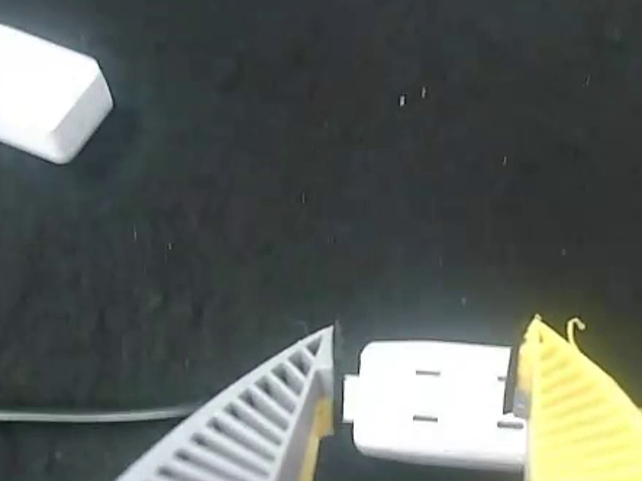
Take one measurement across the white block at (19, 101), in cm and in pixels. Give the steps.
True size ≈ 3.3 cm
Endpoints: (4, 142), (42, 40)
Apparent size = √((42 - 4)² + (142 - 40)²) = 109 px
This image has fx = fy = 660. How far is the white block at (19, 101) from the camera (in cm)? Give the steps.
Distance from the camera = focal length · true size / apparent size = 660 · 3.3 / 109 = 20.0 cm
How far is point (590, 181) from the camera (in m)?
0.230
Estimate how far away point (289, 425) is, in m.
0.096
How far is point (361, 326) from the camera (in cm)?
19.4
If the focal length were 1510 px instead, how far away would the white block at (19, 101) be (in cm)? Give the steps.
Distance from the camera = focal length · true size / apparent size = 1510 · 3.3 / 109 = 45.7 cm
